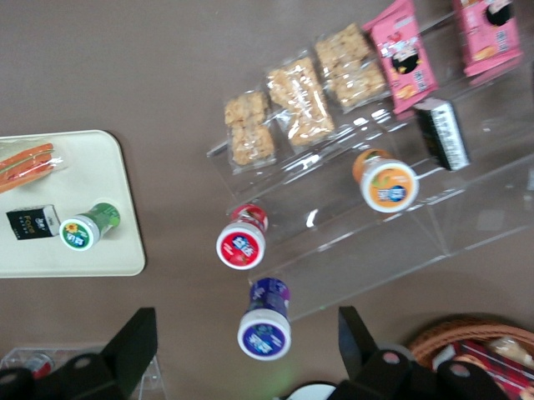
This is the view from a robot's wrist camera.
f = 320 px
Along the camera's viewing axis, the small black packet is 54.7 centimeters out.
In reality, the small black packet is 5.4 centimeters wide.
